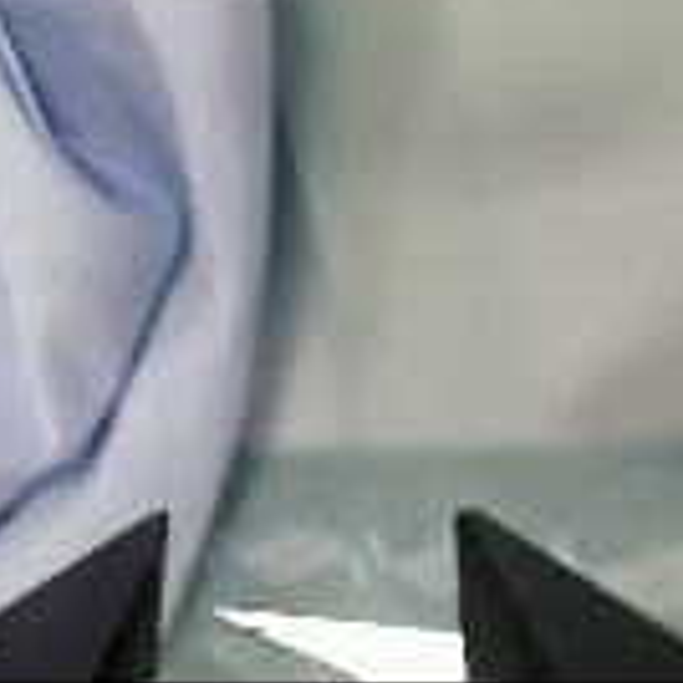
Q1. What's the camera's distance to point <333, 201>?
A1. About 18.3 centimeters.

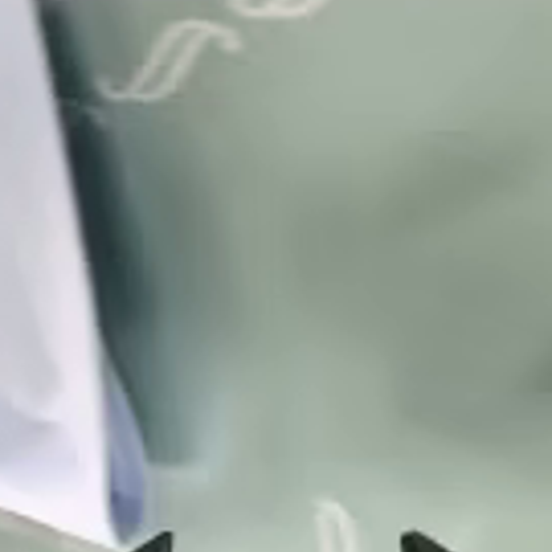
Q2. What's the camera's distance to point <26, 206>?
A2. About 21.2 centimeters.

